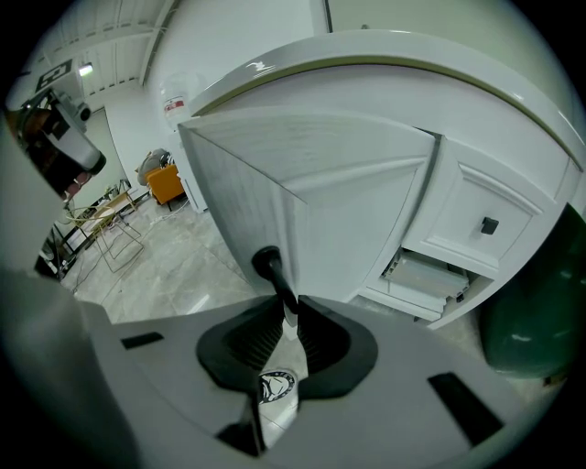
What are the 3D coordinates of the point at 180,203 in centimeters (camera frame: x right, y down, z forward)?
(-156.3, -37.5, 160.5)

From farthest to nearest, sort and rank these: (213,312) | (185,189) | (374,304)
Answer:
(185,189)
(374,304)
(213,312)

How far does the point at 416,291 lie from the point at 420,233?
0.282m

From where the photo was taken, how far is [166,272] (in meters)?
0.766

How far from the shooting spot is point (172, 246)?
0.972 metres

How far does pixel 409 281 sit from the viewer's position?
319mm

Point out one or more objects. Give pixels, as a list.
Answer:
- door panel [311,212]

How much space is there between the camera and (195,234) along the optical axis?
106.3 centimetres

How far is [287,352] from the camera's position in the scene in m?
0.439

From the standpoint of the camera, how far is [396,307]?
0.373 metres

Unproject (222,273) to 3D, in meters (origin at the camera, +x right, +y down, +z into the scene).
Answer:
(-0.417, 0.255, 0.755)

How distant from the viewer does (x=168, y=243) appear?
1.012 meters

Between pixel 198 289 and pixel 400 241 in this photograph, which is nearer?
pixel 400 241

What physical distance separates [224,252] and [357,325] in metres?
0.970

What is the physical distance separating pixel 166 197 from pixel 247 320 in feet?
7.133

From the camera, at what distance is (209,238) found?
3.317ft

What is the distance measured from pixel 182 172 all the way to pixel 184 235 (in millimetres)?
617

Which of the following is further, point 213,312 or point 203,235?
point 203,235
